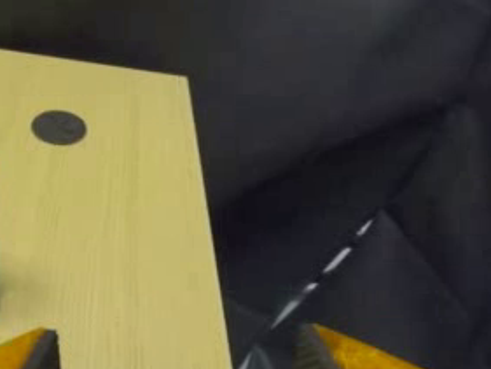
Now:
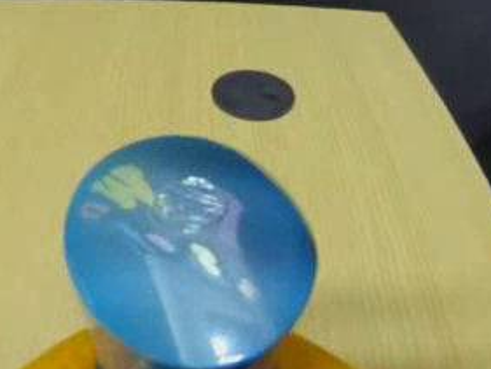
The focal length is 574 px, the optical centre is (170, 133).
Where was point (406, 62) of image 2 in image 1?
[183, 114]
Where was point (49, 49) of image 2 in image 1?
out of view
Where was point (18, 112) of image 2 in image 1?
out of view
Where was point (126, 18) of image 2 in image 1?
out of view
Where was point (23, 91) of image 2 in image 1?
out of view
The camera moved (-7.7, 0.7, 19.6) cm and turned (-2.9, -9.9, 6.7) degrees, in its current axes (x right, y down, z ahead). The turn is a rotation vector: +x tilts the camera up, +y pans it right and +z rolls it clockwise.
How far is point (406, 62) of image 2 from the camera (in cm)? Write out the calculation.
Match in image 1: (183, 114)
Lens distortion: too large to triangulate
Estimated depth ≈ 45.1 cm
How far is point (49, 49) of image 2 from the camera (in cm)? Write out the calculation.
Match in image 1: out of view, so can't triangulate
Estimated depth ≈ 45.2 cm
